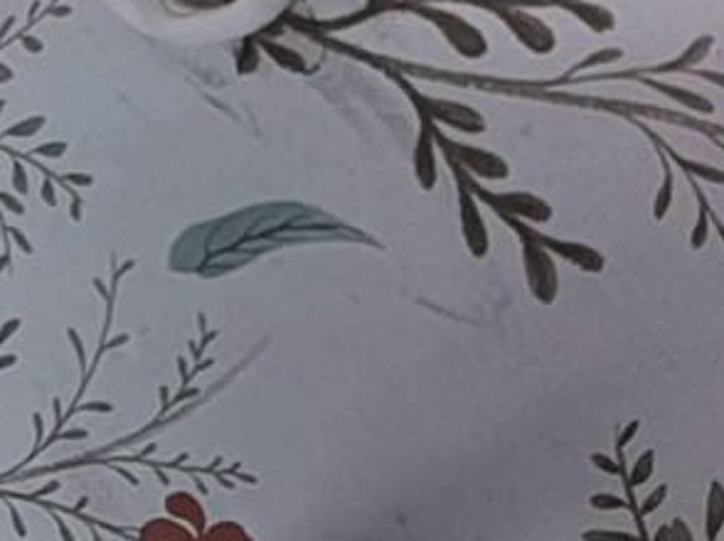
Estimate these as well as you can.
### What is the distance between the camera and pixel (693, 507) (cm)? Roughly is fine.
9 centimetres

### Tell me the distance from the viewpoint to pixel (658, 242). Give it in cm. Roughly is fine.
9 centimetres

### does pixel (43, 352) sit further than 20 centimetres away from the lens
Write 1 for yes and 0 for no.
0

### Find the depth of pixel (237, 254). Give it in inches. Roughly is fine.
4 inches

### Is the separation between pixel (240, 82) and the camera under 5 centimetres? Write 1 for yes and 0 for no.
0

